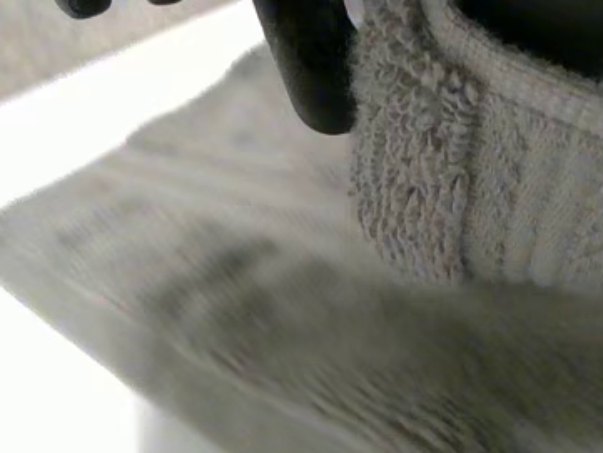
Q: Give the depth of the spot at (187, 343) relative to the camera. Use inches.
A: Roughly 8.0 in.
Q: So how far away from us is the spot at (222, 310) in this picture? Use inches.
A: It's roughly 8.2 in from the lens.
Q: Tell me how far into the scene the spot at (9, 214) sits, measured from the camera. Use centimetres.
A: Looks like 34.4 cm.
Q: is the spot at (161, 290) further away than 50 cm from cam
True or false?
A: False
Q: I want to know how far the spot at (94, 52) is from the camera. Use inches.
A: Looks like 27.0 in.
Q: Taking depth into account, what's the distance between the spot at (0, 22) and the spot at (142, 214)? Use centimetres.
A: About 46.1 cm.
